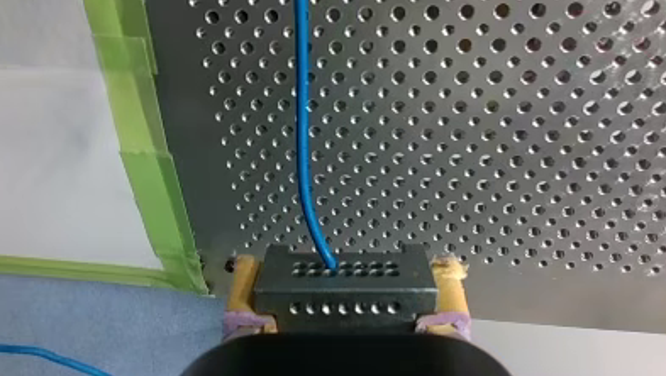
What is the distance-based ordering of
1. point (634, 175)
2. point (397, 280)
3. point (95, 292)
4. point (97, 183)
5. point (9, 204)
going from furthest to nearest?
point (95, 292) > point (9, 204) > point (97, 183) > point (634, 175) > point (397, 280)

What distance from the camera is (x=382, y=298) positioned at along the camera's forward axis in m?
0.11

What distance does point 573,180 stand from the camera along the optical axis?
1.144ft

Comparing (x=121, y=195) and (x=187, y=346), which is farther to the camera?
(x=187, y=346)

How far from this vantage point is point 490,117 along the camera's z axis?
335mm

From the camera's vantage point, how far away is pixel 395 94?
338 mm

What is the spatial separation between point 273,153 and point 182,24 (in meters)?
0.11

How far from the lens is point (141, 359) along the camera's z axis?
564mm

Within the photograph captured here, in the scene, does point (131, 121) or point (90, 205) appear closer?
point (131, 121)

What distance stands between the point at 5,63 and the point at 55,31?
0.193 ft

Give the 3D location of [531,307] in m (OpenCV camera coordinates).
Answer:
(0.163, 0.099, 0.417)

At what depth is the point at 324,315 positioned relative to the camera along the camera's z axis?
0.358ft

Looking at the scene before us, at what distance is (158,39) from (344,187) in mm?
165

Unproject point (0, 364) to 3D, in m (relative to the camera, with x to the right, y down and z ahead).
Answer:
(-0.393, 0.209, 0.604)

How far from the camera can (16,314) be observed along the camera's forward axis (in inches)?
22.25

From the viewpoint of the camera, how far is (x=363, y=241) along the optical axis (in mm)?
412

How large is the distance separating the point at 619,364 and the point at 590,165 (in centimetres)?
20.8
